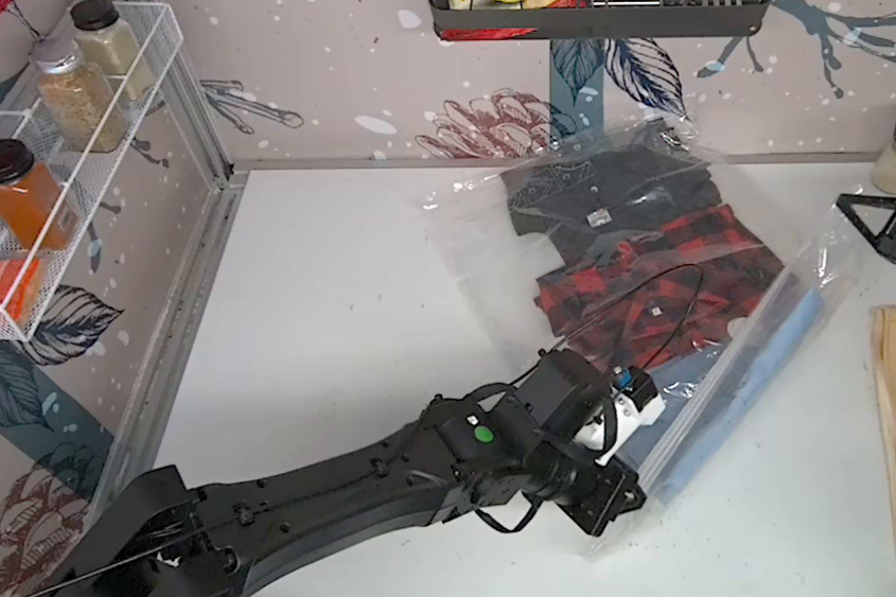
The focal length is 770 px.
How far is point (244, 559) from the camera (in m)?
0.440
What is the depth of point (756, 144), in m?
1.265
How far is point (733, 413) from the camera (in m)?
0.832
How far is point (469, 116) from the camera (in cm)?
123.6
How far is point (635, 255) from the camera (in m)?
1.083
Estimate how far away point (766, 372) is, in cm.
85.5
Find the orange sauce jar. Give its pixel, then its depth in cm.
(18, 187), 67.2 cm
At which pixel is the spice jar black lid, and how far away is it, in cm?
(91, 14), 81.5 cm
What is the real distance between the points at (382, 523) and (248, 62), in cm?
83.6
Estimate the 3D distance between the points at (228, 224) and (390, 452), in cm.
76.6
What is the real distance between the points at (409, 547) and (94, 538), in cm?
45.5
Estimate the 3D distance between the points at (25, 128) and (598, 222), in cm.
71.0
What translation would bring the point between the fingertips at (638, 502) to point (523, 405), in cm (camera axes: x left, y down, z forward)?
11.3, -13.2, -14.5
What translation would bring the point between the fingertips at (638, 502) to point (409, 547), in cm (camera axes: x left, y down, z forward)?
24.7, 8.0, 8.1
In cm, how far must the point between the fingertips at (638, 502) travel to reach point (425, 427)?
30.3
